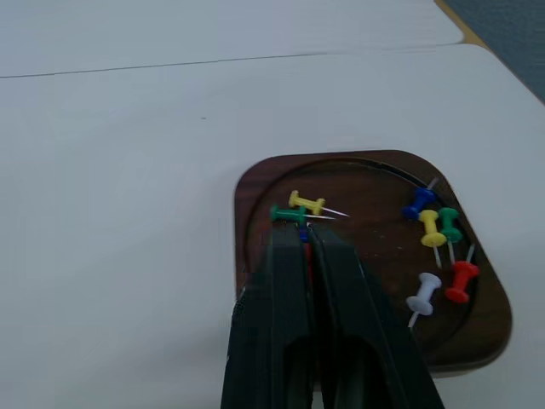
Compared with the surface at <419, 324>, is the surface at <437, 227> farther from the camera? yes
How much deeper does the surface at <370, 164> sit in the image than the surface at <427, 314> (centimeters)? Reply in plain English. The difference in camera distance, the surface at <370, 164> minus the surface at <427, 314>, is 4.5 cm.
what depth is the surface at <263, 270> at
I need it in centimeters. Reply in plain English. The estimated depth of the surface at <263, 270> from the camera is 7.1 cm.
